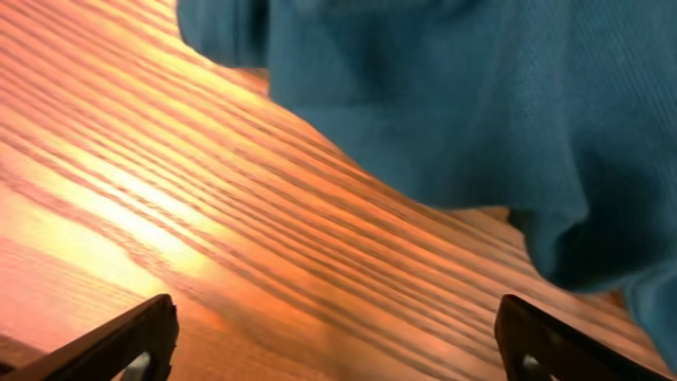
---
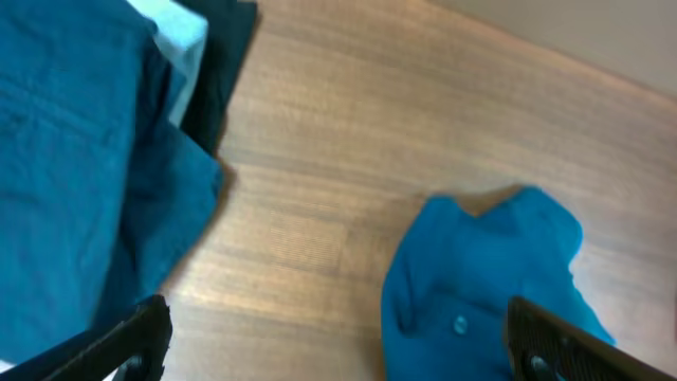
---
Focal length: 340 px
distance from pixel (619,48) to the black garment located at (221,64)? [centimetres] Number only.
46.1

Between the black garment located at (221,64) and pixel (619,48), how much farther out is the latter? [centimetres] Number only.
8.0

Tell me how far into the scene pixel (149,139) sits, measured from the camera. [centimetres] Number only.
27.0

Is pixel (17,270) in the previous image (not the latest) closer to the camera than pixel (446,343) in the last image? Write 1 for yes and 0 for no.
1

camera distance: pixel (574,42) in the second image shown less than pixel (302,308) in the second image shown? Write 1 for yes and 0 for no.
0

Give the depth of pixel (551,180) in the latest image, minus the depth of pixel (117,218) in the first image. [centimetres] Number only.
23.6

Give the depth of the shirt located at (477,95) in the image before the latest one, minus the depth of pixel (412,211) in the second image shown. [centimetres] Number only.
-21.9

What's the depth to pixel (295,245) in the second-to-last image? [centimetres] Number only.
17.8

